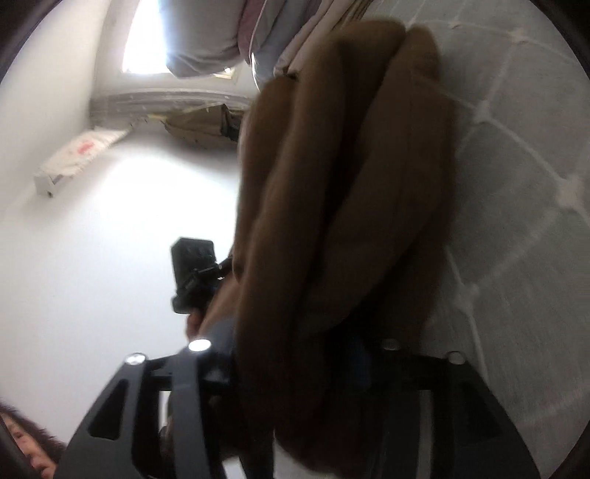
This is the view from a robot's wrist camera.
Prompt: Determine whether the point at <399, 308> is positioned at a distance of less than 6cm from the camera. (yes/no)
Response: no

Prompt: What's the length of the vector from the point at <441, 359> to the point at <314, 249> (cm)? Digits only.
Response: 6.6

Prompt: Which is further off, the point at <314, 249> or the point at <222, 220>?
Response: point at <222, 220>

